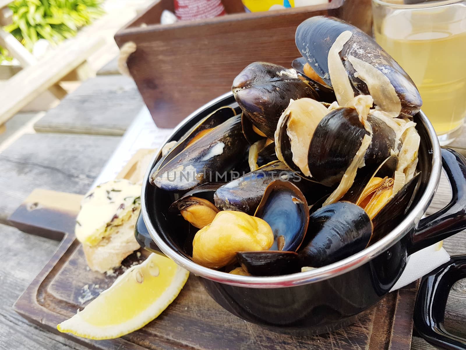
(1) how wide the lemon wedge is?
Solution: approx. 1.1 in
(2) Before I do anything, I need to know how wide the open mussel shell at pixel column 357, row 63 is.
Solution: approx. 1.2 in
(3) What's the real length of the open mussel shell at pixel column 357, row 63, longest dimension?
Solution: approx. 2.4 in
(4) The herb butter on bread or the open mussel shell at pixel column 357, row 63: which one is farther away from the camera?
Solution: the herb butter on bread
